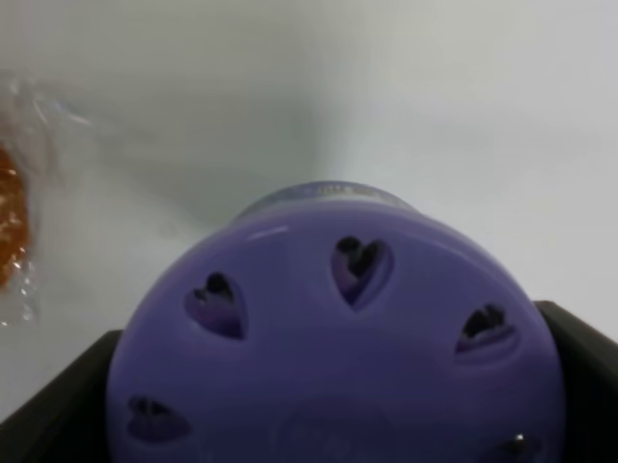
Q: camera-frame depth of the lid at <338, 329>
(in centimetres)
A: Approx. 8.5 centimetres
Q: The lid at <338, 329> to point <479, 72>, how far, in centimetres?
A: Approx. 15.5 centimetres
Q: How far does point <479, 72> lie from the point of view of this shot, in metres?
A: Approx. 0.211 metres
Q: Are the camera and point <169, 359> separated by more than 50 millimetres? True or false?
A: True
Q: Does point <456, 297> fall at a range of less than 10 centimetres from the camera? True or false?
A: True
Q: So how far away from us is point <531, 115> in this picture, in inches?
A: Approx. 8.5 inches
